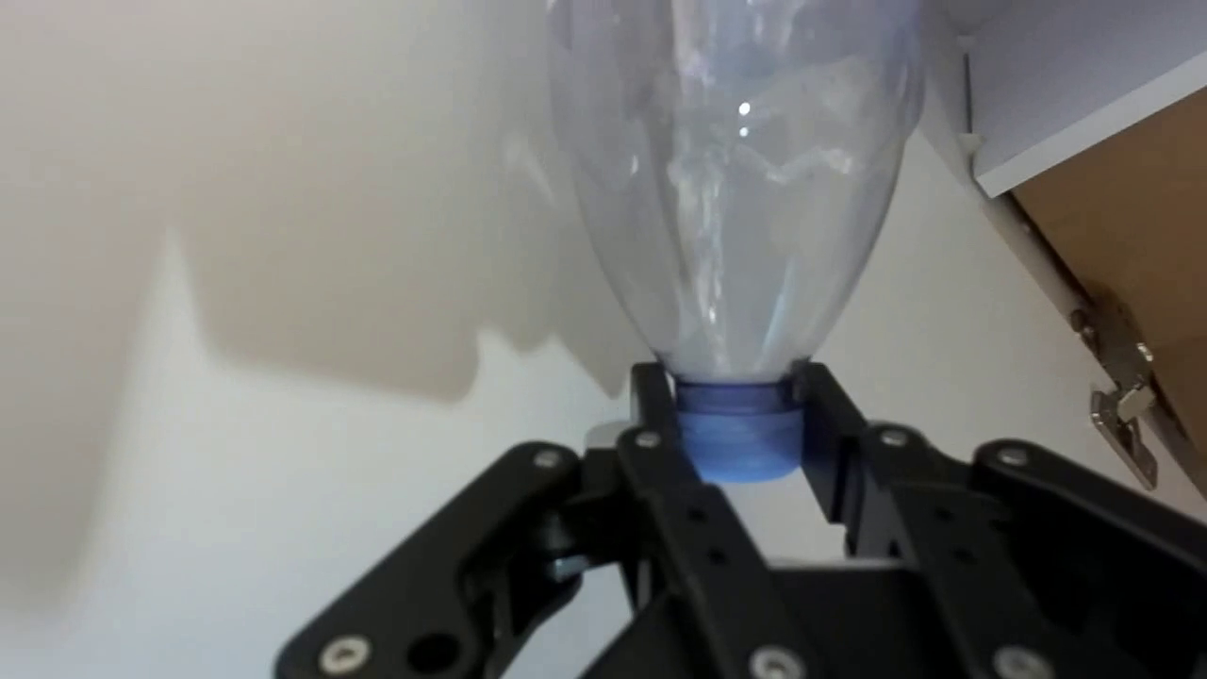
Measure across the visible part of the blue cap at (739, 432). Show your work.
Real size ≈ 2.2 cm
Endpoints: (739, 482), (740, 384)
Apparent size = √((740 - 739)² + (482 - 384)²) = 98 px
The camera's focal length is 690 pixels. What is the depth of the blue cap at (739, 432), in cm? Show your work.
Distance from the camera = focal length × real size / apparent size = 690 × 2.2 / 98 = 15.5 cm
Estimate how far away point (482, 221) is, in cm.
19.1
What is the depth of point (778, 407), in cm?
15.5
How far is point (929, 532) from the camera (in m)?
0.093
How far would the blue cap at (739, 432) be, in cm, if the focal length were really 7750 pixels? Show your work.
Distance from the camera = focal length × real size / apparent size = 7750 × 2.2 / 98 = 174.0 cm
